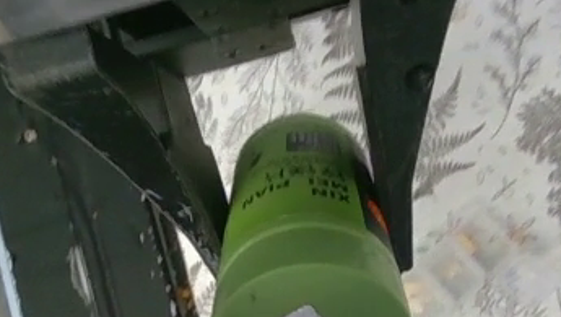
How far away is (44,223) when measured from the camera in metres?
0.540

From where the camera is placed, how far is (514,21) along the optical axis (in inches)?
20.14

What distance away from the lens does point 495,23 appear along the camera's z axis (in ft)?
1.686

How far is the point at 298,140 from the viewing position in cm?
22.4

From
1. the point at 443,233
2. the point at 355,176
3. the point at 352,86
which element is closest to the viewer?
the point at 355,176

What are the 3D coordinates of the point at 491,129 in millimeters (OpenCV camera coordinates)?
(147, -19, 499)

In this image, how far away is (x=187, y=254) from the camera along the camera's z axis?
1.711 feet

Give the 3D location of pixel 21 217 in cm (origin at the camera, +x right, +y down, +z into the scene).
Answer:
(-20.3, 4.6, 54.5)

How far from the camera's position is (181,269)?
0.520m

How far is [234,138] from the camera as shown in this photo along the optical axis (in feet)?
1.742

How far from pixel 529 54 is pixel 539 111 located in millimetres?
41

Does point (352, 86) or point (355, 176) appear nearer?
point (355, 176)

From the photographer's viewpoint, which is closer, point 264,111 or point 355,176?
point 355,176

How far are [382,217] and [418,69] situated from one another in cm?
5.2

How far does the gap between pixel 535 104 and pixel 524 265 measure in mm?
112

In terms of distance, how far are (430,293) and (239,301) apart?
0.347m

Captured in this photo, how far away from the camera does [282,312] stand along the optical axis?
0.526 feet

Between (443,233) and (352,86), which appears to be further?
(352,86)

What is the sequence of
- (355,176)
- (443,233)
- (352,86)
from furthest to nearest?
1. (352,86)
2. (443,233)
3. (355,176)

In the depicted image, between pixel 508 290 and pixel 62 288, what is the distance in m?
0.327

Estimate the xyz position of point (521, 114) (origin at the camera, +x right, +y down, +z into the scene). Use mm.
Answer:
(166, -29, 497)

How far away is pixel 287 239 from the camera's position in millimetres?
165

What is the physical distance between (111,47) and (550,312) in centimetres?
39.5
